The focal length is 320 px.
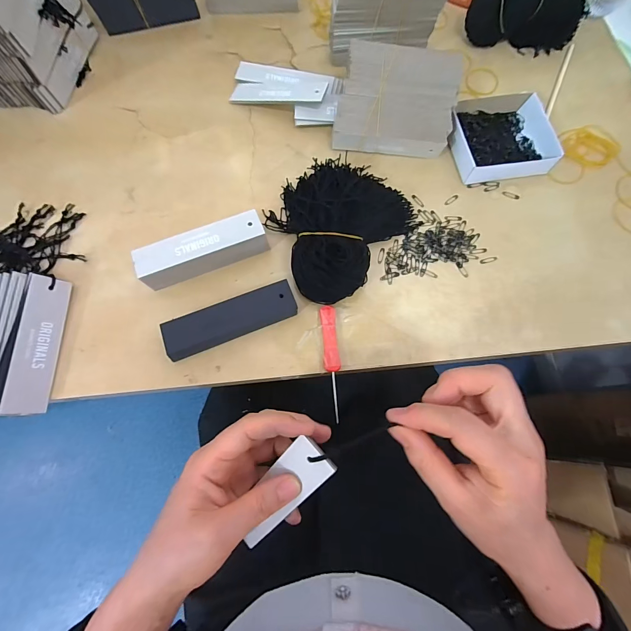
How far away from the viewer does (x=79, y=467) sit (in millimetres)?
963

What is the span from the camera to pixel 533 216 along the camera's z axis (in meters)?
0.36

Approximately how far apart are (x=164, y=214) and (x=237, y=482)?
0.29 m

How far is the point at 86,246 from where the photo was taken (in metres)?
0.34

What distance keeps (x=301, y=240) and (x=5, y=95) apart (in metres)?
0.41

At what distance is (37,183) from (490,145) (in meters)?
0.53

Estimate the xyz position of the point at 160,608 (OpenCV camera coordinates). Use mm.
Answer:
(-101, 191, 206)

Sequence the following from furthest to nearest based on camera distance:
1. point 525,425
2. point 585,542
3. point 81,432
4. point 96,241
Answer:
point 81,432 > point 585,542 > point 96,241 > point 525,425

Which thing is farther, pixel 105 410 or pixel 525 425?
pixel 105 410

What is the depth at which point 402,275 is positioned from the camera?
1.096 ft

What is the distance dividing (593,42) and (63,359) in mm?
777

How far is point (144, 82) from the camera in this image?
41.5 cm

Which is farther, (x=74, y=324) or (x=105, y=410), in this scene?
(x=105, y=410)

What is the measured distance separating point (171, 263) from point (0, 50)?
0.29 metres

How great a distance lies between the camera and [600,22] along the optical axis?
45.7 cm

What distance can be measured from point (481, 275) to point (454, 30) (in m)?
0.39

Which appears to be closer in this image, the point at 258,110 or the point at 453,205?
the point at 453,205

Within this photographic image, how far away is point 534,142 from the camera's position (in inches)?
15.08

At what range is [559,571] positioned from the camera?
199 millimetres

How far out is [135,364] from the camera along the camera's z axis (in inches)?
12.00

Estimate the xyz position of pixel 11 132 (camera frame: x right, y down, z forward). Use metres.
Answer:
(-0.371, -0.224, 0.386)

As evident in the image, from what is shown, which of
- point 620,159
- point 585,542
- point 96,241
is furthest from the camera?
point 585,542

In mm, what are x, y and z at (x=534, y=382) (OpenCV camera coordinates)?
(745, 228, 1073)
